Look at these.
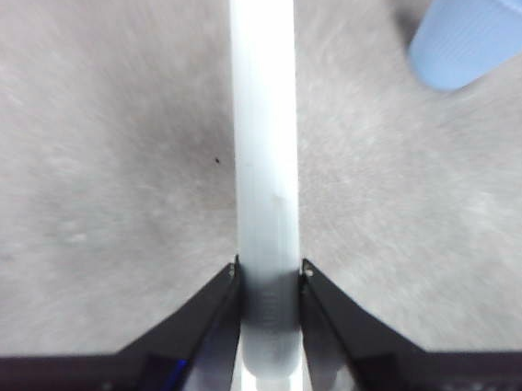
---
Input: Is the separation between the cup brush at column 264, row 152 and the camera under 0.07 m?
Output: No.
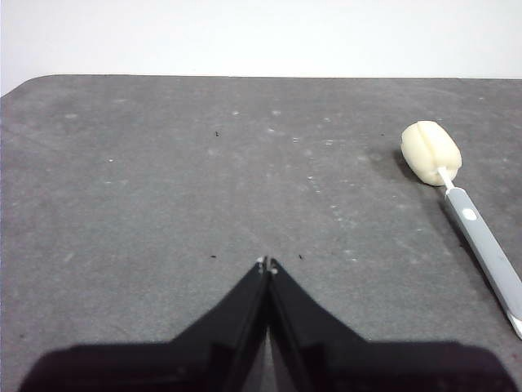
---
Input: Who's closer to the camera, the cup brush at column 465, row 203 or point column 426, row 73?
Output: The cup brush at column 465, row 203.
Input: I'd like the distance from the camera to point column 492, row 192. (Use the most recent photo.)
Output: Around 0.413 m.
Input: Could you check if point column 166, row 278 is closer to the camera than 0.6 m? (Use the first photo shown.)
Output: Yes.
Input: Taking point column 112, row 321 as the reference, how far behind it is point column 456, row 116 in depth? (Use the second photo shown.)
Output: Around 0.354 m.
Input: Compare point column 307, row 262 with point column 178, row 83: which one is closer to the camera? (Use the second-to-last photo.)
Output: Point column 307, row 262.
